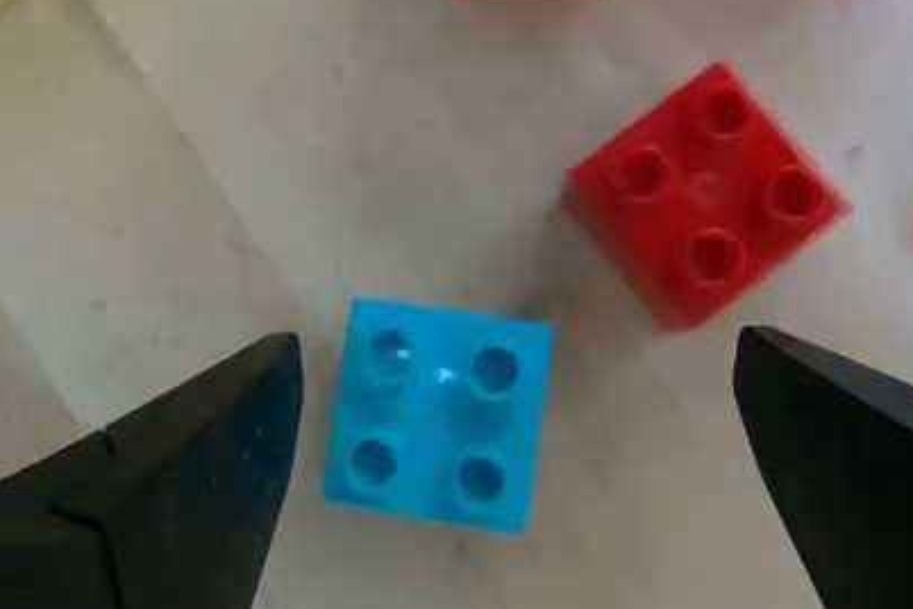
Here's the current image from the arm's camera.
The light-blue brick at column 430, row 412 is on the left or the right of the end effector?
left
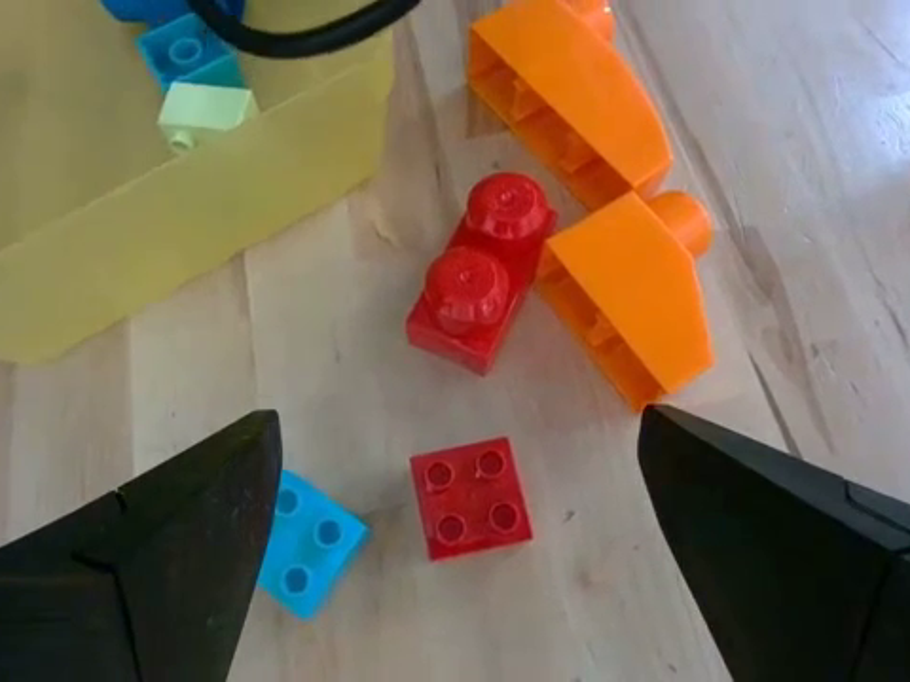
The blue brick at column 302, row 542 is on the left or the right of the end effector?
left
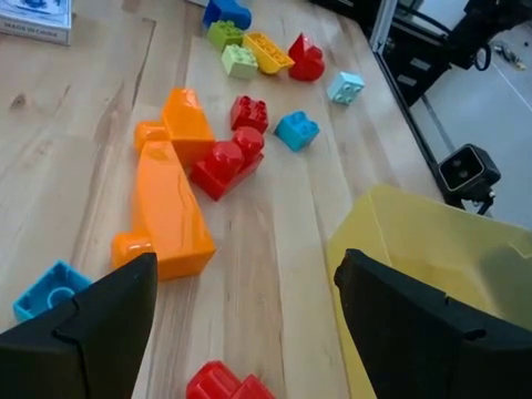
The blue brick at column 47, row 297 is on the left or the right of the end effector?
left
